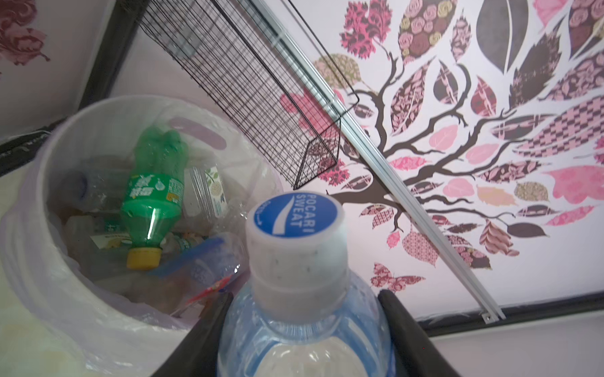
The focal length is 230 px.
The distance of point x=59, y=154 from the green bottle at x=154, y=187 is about 8.3 cm.
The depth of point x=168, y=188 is 27.2 cm.
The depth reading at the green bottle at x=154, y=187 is 26.0 cm.
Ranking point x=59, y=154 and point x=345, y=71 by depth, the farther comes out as point x=345, y=71.
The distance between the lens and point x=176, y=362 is 5.8 cm.
